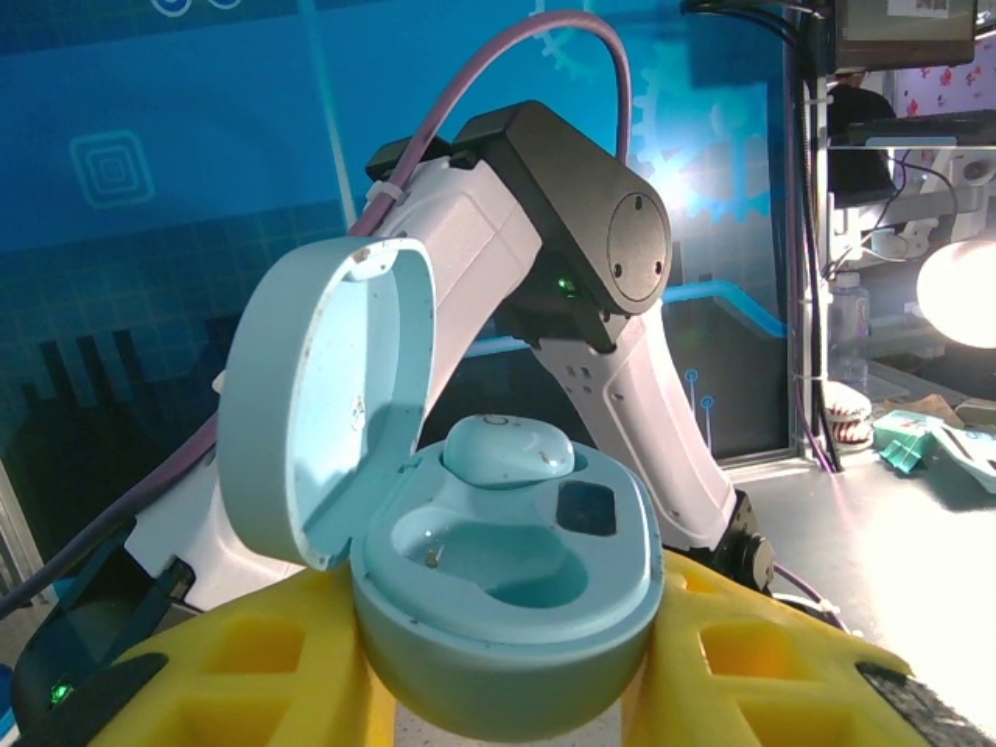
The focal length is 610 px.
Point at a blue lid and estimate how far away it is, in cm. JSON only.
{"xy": [330, 358], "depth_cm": 8.2}
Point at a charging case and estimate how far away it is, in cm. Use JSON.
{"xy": [500, 545], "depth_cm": 7.8}
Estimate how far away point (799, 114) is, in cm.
66.7
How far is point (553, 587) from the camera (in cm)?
7.3
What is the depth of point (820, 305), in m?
0.716
